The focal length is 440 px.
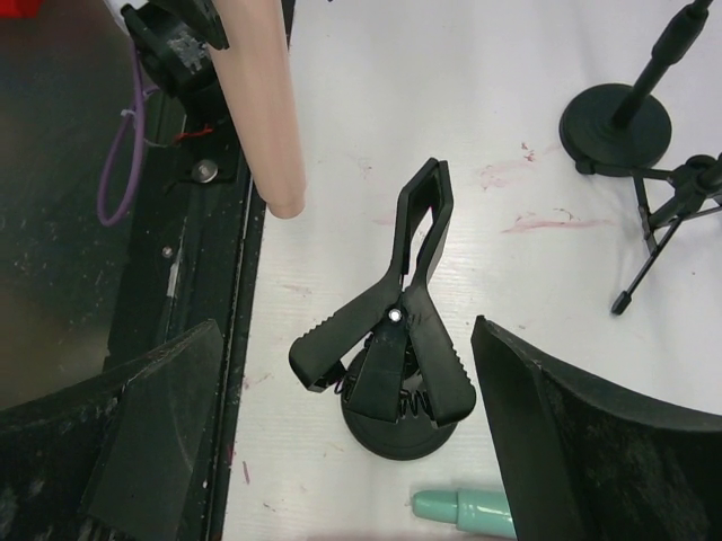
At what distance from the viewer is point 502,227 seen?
1.479 feet

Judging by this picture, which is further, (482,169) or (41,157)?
(41,157)

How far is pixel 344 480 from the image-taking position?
39.0 cm

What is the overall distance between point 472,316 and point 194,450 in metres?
0.338

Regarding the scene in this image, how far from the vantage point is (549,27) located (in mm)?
525

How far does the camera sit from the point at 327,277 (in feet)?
1.483

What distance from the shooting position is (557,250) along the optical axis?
0.438 meters

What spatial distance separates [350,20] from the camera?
55.9 cm

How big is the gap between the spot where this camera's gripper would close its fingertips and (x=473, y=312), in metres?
0.299

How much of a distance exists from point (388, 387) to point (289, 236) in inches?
14.49

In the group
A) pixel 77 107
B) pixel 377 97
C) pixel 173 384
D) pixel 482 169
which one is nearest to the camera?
pixel 173 384

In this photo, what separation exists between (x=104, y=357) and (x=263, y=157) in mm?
336

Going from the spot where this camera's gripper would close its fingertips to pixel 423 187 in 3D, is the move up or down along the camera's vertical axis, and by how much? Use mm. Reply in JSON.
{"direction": "up", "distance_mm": 45}

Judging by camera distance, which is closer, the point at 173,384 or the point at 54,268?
the point at 173,384

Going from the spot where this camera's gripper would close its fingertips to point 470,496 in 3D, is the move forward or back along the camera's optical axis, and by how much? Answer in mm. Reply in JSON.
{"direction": "forward", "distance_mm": 204}

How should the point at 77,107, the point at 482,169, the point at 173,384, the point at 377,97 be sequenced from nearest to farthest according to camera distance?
the point at 173,384, the point at 482,169, the point at 377,97, the point at 77,107

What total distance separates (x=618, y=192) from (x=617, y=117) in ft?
0.249

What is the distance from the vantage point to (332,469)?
15.51 inches

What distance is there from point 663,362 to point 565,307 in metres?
0.096

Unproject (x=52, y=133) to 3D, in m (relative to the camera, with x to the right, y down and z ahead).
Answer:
(-0.388, -0.174, 0.545)

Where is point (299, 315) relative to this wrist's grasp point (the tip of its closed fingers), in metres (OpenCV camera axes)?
(-0.058, 0.022, 0.293)

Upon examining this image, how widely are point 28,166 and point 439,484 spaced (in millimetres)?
588

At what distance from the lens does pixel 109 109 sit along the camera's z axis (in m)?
0.548

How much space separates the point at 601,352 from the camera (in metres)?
0.404

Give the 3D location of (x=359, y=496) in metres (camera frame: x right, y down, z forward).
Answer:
(-0.004, 0.195, 0.385)

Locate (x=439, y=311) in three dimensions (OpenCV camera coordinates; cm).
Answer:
(7.3, 3.8, 43.0)

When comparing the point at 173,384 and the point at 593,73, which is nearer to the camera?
the point at 173,384
